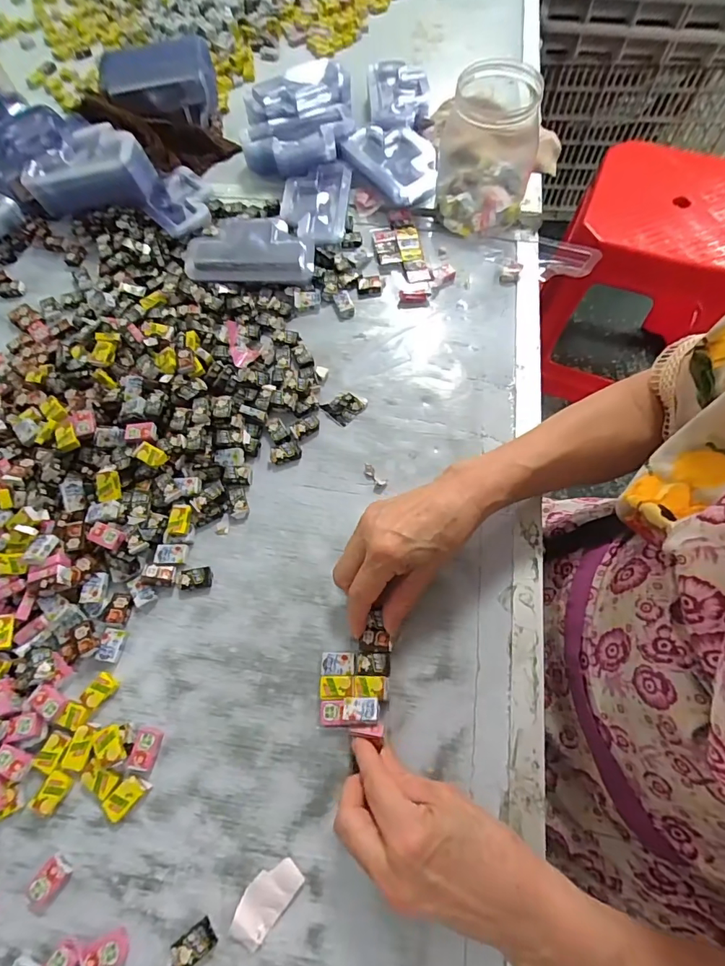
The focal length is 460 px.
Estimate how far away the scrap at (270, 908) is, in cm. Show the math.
Edges: (293, 861), (236, 940)
Actual size ≈ 6.6 cm
Size in the image = √((293 − 236)² + (940 − 861)²) = 97 px
Distance = focal length × actual size ÷ size in the image = 460 × 6.6 ÷ 97 = 31.3 cm
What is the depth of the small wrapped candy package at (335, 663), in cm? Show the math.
Edges: (321, 664), (354, 664)
Actual size ≈ 2.7 cm
Size in the image = 354 − 321 = 33 px
Distance = focal length × actual size ÷ size in the image = 460 × 2.7 ÷ 33 = 37.6 cm
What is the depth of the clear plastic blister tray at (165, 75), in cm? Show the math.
Edges: (99, 81), (217, 81)
Actual size ≈ 15.5 cm
Size in the image = 217 − 99 = 118 px
Distance = focal length × actual size ÷ size in the image = 460 × 15.5 ÷ 118 = 60.4 cm
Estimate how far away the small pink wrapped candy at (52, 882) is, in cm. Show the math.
Edges: (66, 859), (30, 905)
Actual size ≈ 4.0 cm
Size in the image = √((66 − 30)² + (905 − 859)²) = 58 px
Distance = focal length × actual size ÷ size in the image = 460 × 4.0 ÷ 58 = 31.7 cm
